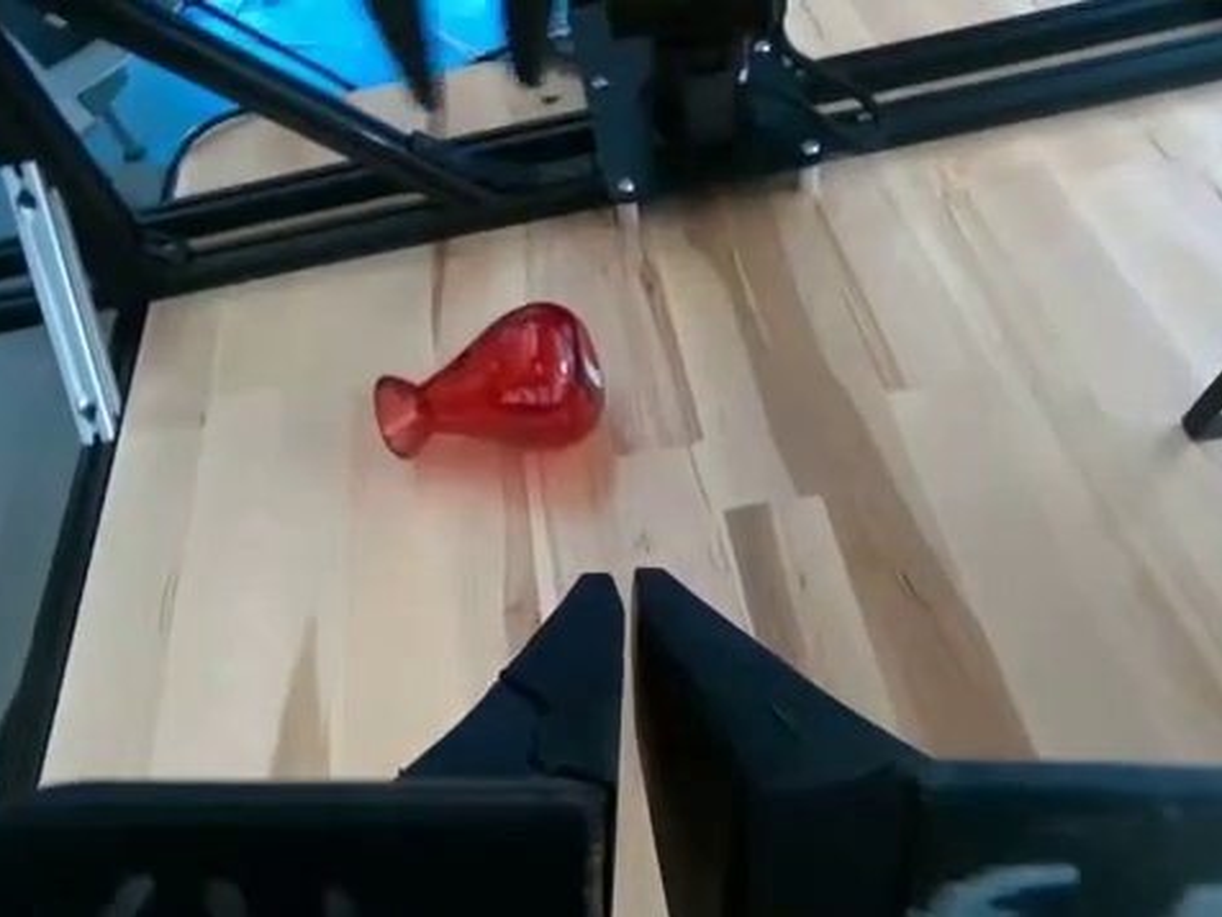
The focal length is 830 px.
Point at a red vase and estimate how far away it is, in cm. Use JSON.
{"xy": [517, 394], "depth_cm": 37.9}
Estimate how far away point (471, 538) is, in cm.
39.4
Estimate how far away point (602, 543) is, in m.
0.38
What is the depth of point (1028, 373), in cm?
39.1
